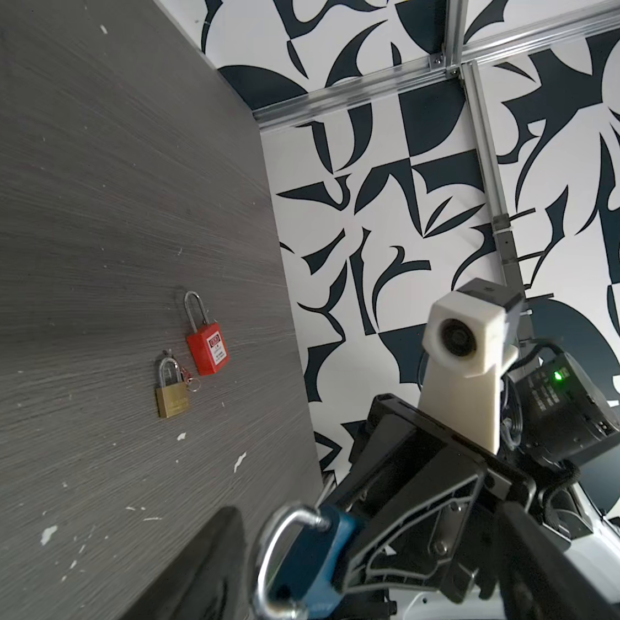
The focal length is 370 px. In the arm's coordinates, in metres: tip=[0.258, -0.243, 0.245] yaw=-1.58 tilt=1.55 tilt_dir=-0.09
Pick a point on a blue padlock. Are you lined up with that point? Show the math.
Blue padlock: pixel (310, 564)
Where the gripper would land if lowered straight down: left of the picture
Gap right in the picture ≈ 0.040 m
Gap up in the picture ≈ 0.015 m
Picture right, in the arm's axes = (cos(yaw), sin(yaw)) = (cos(-1.58), sin(-1.58)) = (-0.009, -1.000)
Picture up, in the arm's axes = (-sin(yaw), cos(yaw)) = (1.000, -0.009)
Move = gap right * picture right + gap up * picture up = 0.040 * (-0.009, -1.000) + 0.015 * (1.000, -0.009) = (0.015, -0.040) m
New position = tip + move = (0.258, -0.243) + (0.015, -0.040) = (0.273, -0.283) m
Length of the move = sqrt(0.015^2 + (-0.040)^2) = 0.043 m
Lined up (within 0.02 m)? 0.043 >= 0.02, so no
